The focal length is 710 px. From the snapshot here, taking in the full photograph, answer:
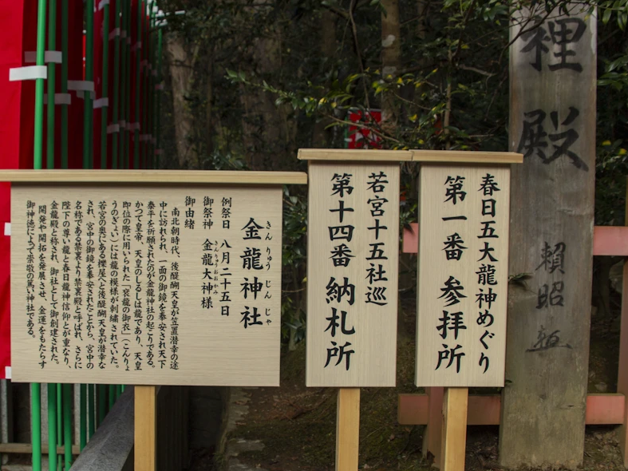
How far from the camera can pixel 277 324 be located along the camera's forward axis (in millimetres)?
3156

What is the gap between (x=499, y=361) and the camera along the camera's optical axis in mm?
3320

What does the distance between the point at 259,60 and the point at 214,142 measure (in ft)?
6.50

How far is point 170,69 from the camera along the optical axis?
38.1ft

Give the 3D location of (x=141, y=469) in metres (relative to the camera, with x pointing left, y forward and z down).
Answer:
(0.78, 3.12, 1.06)

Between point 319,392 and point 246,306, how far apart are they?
3.55m

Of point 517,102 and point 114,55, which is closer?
point 517,102

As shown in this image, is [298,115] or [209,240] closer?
[209,240]

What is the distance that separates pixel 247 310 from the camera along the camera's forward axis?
3.15 meters

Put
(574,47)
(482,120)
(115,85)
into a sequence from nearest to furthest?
1. (574,47)
2. (115,85)
3. (482,120)

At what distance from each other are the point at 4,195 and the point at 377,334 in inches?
80.8

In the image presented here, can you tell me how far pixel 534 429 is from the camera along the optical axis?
14.1 feet

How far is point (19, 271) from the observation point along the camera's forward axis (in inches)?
121

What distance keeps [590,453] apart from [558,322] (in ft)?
2.85

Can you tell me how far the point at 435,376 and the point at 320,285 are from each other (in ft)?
2.22

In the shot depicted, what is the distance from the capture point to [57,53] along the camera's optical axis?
367 centimetres

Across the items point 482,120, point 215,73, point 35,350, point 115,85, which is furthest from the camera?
point 215,73

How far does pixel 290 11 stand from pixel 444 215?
5.83 m

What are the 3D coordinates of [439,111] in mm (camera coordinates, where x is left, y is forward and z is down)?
(-739, 4397, -737)

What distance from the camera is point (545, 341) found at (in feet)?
14.1

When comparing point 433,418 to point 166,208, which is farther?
point 433,418

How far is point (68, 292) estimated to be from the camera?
3.08 metres

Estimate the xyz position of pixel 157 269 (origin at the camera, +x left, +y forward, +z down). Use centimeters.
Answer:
(69, 311, 15)
